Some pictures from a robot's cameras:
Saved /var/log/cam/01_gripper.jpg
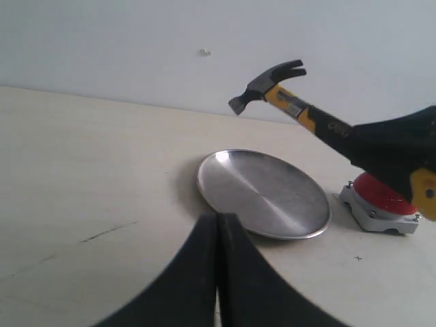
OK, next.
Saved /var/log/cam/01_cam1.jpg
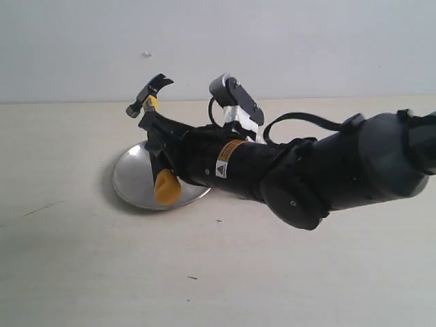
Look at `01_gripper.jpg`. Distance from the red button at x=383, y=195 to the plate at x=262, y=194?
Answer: Roughly 16.9 cm.
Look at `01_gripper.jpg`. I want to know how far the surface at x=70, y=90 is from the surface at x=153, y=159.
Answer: roughly 25.2 cm
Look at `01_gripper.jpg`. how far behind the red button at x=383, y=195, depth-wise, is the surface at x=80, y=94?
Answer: 16.8 cm.
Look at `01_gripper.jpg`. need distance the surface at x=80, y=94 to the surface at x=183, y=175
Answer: ~29.7 cm
